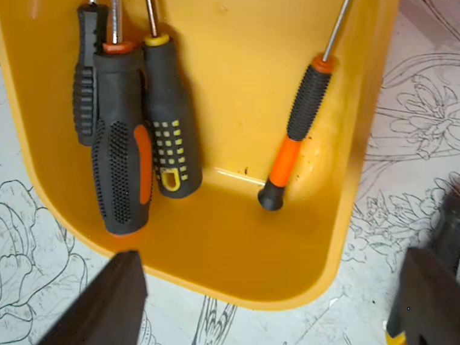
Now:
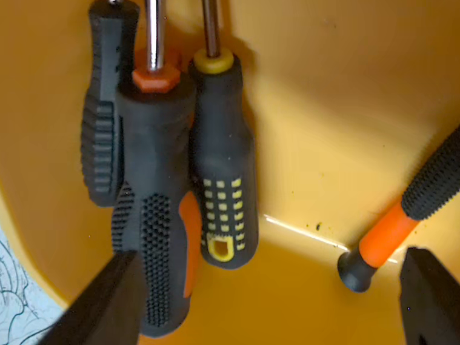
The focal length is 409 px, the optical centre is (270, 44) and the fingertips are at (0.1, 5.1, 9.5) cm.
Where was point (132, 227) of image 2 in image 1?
[103, 148]
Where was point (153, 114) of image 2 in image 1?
[115, 64]
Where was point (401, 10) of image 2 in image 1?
out of view
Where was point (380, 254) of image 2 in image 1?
[283, 175]
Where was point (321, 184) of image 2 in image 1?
[239, 132]
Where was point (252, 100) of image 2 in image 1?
[185, 69]
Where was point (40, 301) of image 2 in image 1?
[45, 259]
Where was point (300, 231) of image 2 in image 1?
[233, 176]
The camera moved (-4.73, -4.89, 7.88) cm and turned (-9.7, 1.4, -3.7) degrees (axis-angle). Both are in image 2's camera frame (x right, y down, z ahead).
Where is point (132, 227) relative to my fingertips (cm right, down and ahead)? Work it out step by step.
In image 1: (103, 148)
Lens distortion: small
Without the rotation = (103, 148) rotated by (9.7, -1.4, 3.7) degrees = (92, 66)
Disparity in y = 66 - 227 = -161 px
Pixels from centre = 66 - 44 = 22 px
Depth = (focal length × move down - pixels from centre × move ahead) / disparity = (409 × (-4.89) - 22 × 7.88) / (-161) = (-2000.01 - 173.36) / (-161) = -2173.37 / (-161) = 13.5 cm
Right of the camera ≈ -4.6 cm
Down from the camera ≈ 5.7 cm
From the fingertips = (right, down, depth) - fingertips = (-4.6, 5.7, 13.5) - (0.1, 5.1, 9.5) = (-4.7, 0.6, 4.0) cm
Between the fingers? no
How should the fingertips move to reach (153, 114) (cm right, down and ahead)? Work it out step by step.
In image 1: (115, 64)
Lens distortion: small
Without the rotation = (115, 64) rotated by (9.7, -1.4, 3.7) degrees = (103, -16)
Disparity in y = -16 - 114 = -130 px
Pixels from centre = -16 - 44 = -60 px
Depth = (focal length × move down - pixels from centre × move ahead) / disparity = (409 × (-4.89) - (-60) × 7.88) / (-130) = (-2000.01 - (-472.8)) / (-130) = -1527.21 / (-130) = 11.7 cm
Right of the camera = (x - centre x) × depth / focal length = (153 - 270) × 11.7 / 409 = -3.3 cm
Down from the camera = (y - centre y) × depth / focal length = (114 - 44) × 11.7 / 409 = 2.0 cm
From the fingertips = (right, down, depth) - fingertips = (-3.3, 2.0, 11.7) - (0.1, 5.1, 9.5) = (-3.4, -3.1, 2.2) cm
Between the fingers? no
